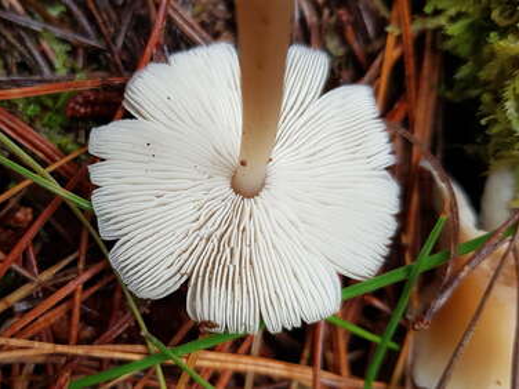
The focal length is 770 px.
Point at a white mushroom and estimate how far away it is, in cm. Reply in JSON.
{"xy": [225, 224], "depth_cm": 12.5}
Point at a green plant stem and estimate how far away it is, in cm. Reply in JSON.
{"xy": [359, 331], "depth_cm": 13.3}
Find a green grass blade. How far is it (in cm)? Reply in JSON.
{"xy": [443, 255], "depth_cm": 12.9}
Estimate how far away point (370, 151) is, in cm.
13.1
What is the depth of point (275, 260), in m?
0.122
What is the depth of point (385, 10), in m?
0.154
